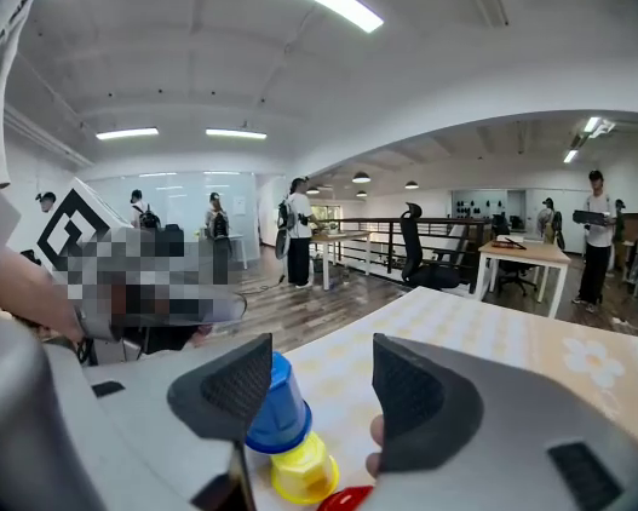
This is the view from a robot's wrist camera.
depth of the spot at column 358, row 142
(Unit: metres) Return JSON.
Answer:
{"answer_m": 2.81}
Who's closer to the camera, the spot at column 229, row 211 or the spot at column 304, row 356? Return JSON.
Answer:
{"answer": "spot at column 304, row 356"}
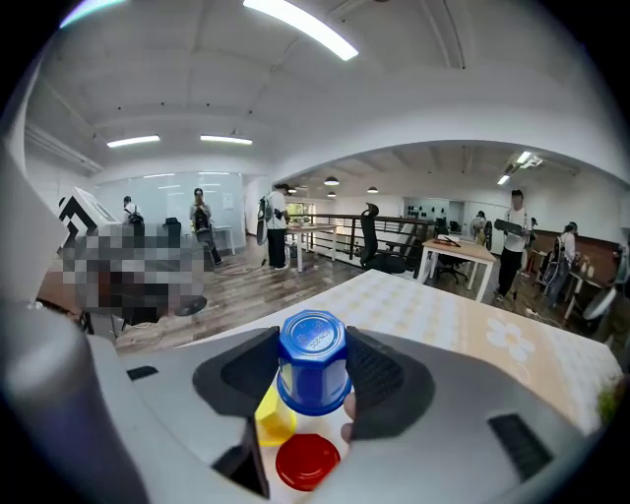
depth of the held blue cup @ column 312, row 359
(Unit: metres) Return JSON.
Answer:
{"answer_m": 0.08}
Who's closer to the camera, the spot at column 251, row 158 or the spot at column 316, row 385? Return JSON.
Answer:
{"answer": "spot at column 316, row 385"}
